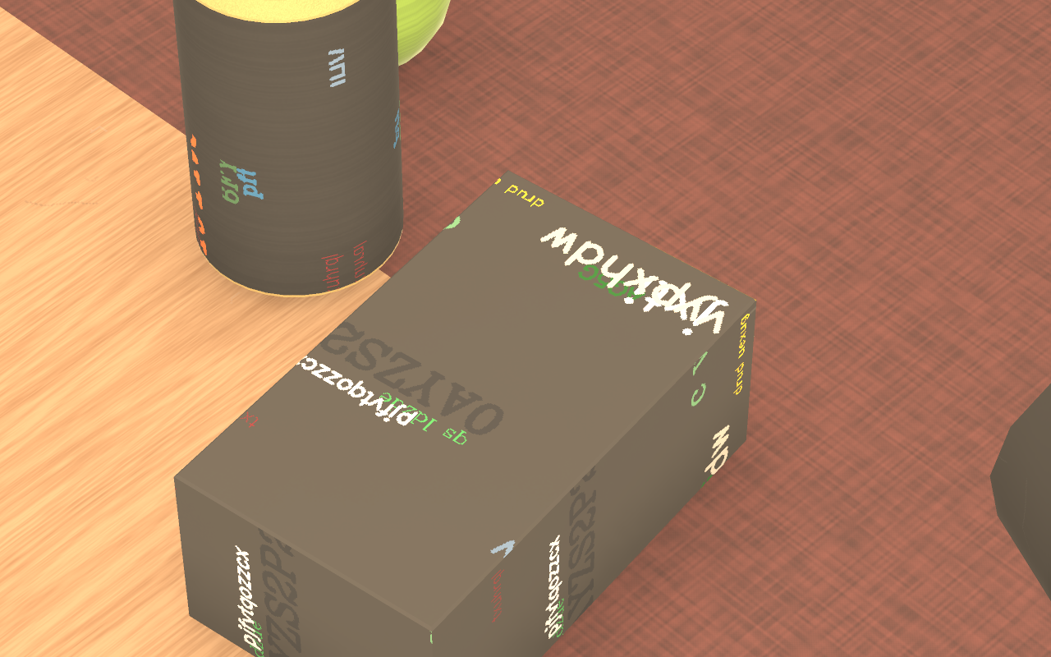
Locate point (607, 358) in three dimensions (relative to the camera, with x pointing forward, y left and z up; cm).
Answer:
(95.1, -2.3, -0.8)

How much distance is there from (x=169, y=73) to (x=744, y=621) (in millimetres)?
296

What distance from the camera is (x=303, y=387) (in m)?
0.943

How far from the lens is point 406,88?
112.3 centimetres

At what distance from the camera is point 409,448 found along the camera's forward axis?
92.7 cm

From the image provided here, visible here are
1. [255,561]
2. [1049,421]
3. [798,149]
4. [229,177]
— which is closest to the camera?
[1049,421]

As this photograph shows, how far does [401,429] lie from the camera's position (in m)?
0.932

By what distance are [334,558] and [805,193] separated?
0.258 metres

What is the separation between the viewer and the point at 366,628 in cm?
90.5

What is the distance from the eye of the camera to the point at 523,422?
0.934 meters

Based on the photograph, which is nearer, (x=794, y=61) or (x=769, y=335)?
(x=769, y=335)

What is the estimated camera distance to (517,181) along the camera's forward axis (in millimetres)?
1000

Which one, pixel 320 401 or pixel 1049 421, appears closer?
pixel 1049 421

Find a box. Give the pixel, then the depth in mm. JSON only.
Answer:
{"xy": [470, 443], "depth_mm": 928}

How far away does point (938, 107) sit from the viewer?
1.117m

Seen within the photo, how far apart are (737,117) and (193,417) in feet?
0.715

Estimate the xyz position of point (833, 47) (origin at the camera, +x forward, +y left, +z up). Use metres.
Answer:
(1.138, -0.104, 0.095)

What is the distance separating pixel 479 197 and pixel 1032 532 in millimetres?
292
